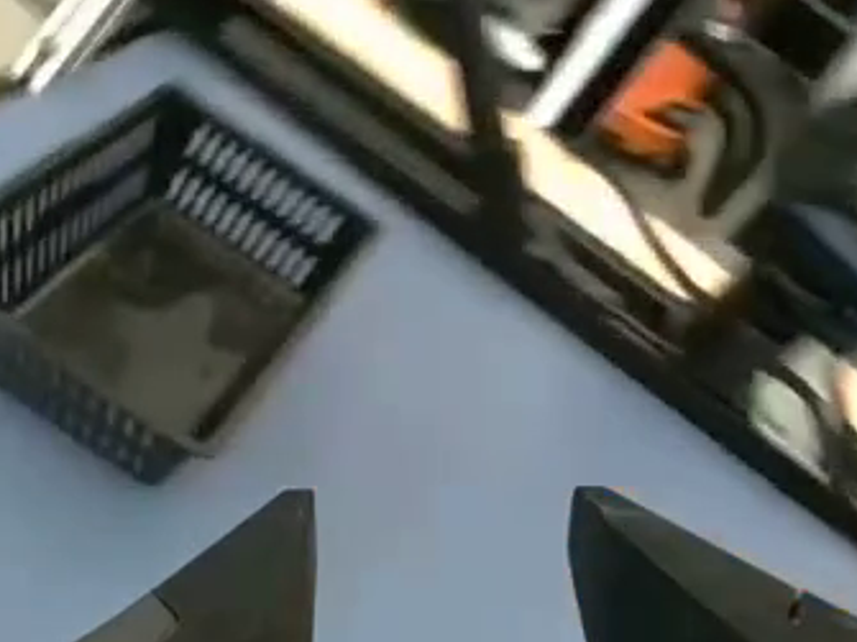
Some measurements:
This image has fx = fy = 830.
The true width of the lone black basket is 11.9 cm.
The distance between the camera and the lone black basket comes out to 34.5 cm.
